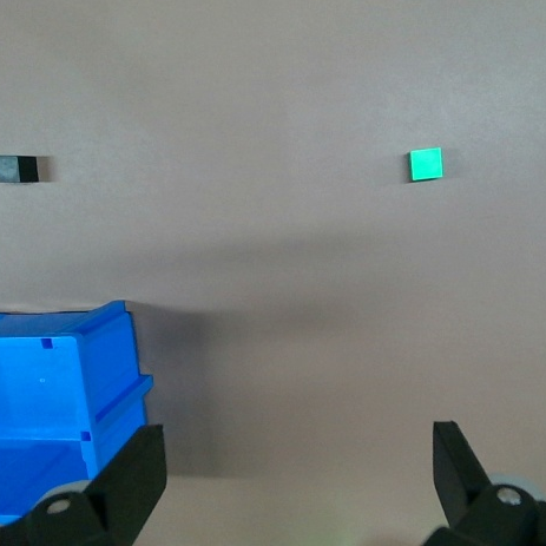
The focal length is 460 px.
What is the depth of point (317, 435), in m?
0.667
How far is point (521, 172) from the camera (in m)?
0.560
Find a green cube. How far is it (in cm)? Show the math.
Position in the image: (427, 168)
Endpoints: (410, 165), (442, 163)
Apparent size = sqrt((442 - 410)^2 + (165 - 163)^2) = 32 px
Physical size ≈ 3.8 cm
Distance from the camera = focal length * physical size / apparent size = 460 * 3.8 / 32 = 54.6 cm
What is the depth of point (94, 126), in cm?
61.1
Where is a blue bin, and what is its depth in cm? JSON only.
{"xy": [47, 387], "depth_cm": 69.1}
